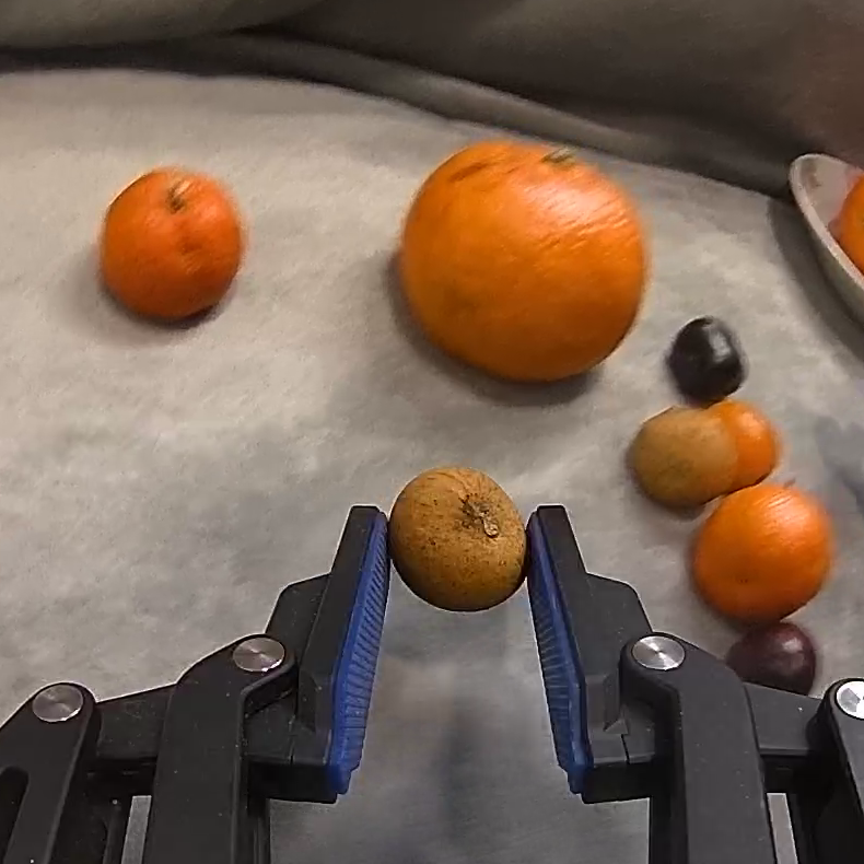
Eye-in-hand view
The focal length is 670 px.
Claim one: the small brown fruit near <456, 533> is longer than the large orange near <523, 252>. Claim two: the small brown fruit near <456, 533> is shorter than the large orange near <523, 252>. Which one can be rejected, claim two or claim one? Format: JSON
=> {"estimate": "claim one"}
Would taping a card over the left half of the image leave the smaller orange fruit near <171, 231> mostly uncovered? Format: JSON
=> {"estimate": "no"}
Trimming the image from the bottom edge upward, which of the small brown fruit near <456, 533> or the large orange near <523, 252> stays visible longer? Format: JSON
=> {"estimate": "the large orange"}
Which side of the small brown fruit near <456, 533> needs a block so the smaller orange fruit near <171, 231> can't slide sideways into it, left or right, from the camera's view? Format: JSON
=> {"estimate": "left"}
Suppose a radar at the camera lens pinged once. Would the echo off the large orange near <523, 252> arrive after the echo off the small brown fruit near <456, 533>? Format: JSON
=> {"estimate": "yes"}
